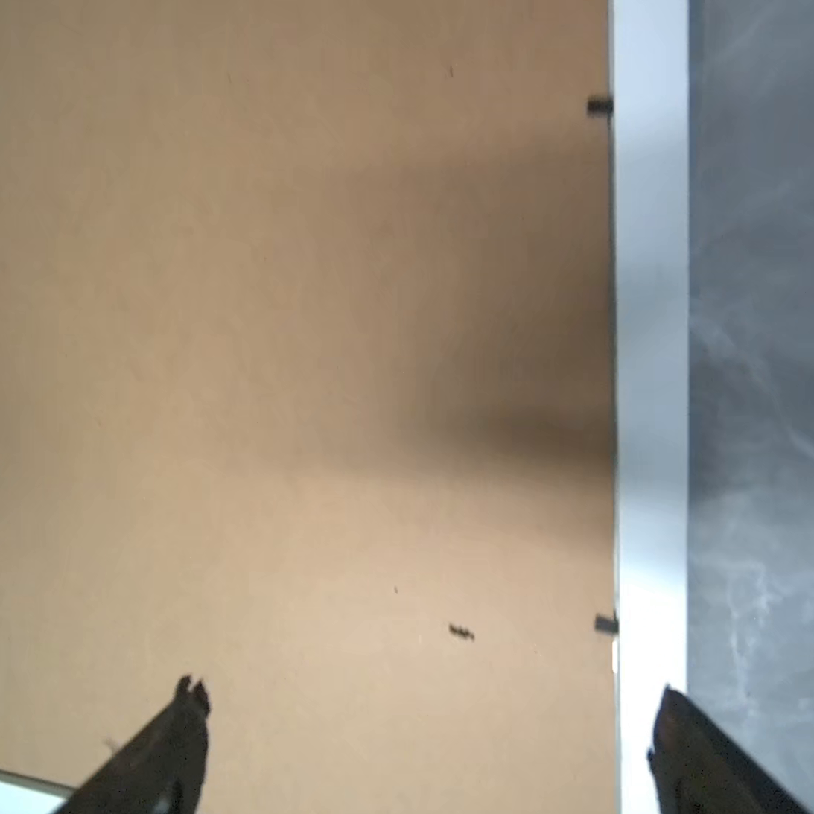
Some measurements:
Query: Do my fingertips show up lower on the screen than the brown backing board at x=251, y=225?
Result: Yes
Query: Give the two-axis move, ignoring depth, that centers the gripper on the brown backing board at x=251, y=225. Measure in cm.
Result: Left 5.8 centimetres; up 7.0 centimetres
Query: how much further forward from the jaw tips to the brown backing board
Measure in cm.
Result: 12.4 centimetres
